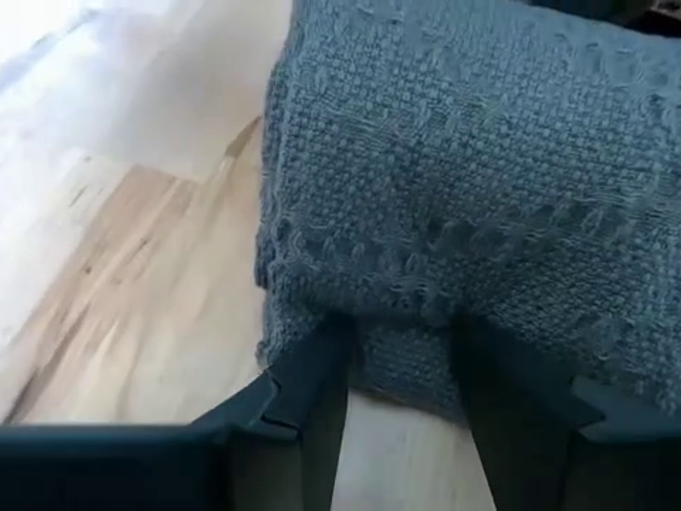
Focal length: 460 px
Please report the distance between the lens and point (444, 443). Roughly 11 centimetres
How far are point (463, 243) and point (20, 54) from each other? Roughly 17 centimetres
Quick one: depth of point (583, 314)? Roughly 9 centimetres
